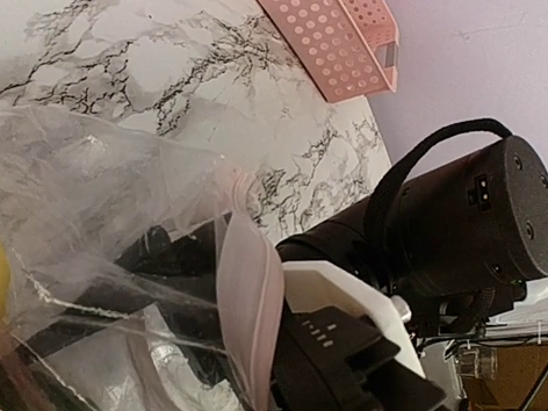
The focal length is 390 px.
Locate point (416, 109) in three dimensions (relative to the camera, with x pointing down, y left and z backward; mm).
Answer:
(-158, -234, -604)

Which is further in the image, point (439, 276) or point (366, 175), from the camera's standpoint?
point (366, 175)

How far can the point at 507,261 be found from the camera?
12.4 centimetres

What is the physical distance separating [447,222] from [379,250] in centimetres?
3.7

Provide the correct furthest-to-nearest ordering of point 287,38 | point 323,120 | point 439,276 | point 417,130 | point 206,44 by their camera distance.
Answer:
1. point 417,130
2. point 323,120
3. point 287,38
4. point 206,44
5. point 439,276

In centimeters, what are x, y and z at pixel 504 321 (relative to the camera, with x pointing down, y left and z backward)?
(23.2, -47.8, -69.0)

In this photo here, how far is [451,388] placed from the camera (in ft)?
2.363

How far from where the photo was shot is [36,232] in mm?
180

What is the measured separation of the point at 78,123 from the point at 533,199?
234mm

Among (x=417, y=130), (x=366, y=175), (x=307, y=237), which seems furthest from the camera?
(x=417, y=130)

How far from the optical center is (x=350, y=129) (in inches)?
20.13

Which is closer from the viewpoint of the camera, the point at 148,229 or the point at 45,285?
the point at 45,285

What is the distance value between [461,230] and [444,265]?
18mm

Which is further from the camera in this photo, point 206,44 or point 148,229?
point 206,44

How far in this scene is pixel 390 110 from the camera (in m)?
0.626

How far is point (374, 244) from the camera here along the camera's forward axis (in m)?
0.170

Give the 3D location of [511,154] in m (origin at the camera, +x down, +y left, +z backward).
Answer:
(-0.020, -0.091, -0.131)

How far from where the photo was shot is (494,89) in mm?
531

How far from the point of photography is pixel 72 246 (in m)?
0.198

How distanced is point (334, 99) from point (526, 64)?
1.065ft

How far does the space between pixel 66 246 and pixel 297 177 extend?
23.8 centimetres

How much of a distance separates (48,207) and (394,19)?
0.547 meters

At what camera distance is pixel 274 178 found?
35.2cm
